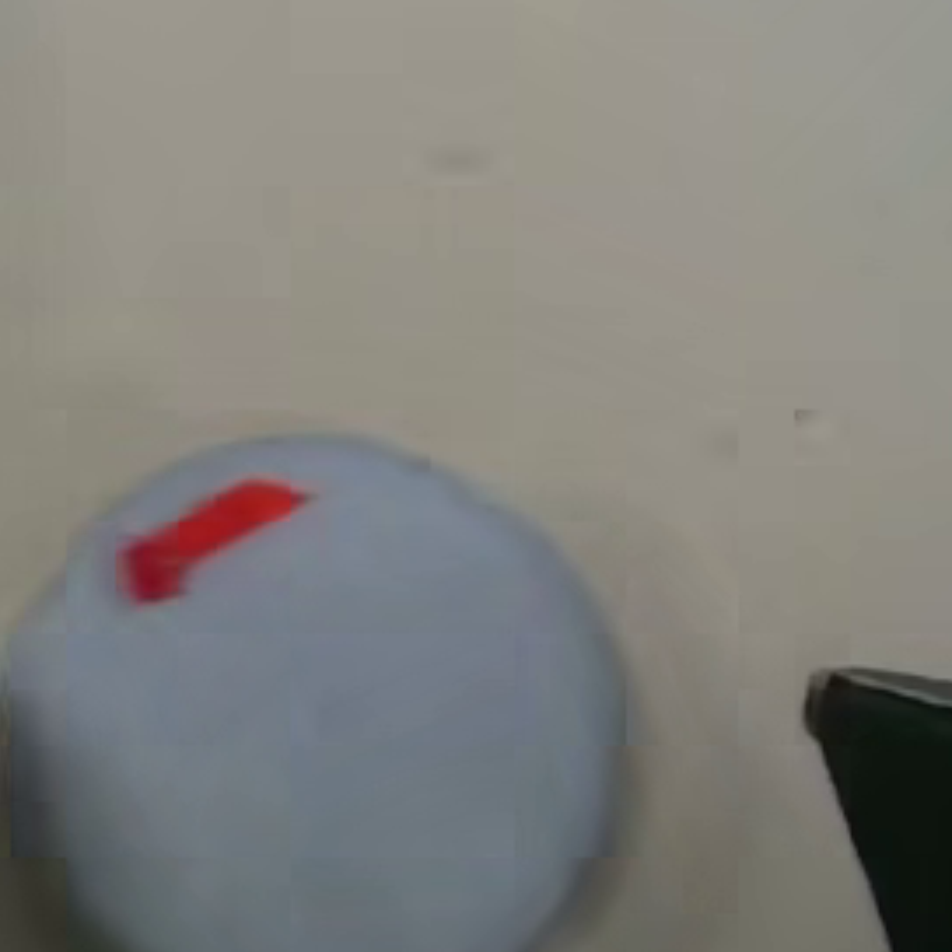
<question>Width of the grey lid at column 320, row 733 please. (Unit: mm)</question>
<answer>about 49 mm</answer>
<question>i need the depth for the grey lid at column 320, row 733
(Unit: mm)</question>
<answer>about 94 mm</answer>
